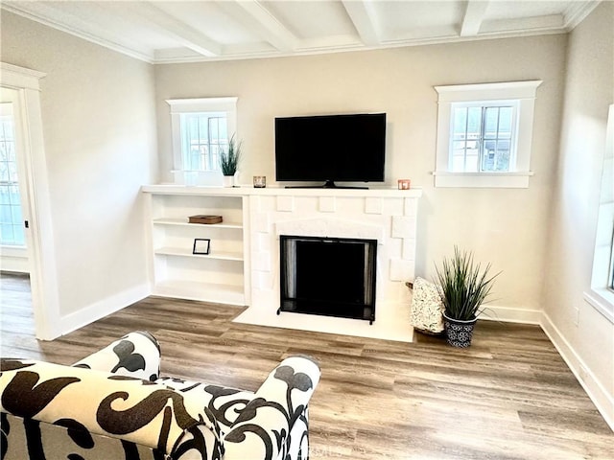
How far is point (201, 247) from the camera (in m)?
4.58
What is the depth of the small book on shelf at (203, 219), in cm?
439.8
